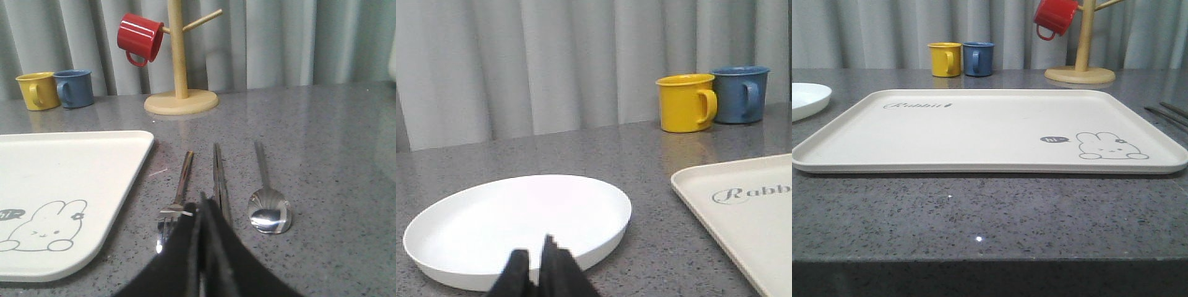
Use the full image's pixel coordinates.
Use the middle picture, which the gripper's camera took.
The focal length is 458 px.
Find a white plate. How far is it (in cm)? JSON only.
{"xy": [520, 226], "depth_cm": 40.3}
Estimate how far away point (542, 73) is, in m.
0.691
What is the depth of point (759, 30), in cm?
69.0
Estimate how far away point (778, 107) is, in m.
0.693
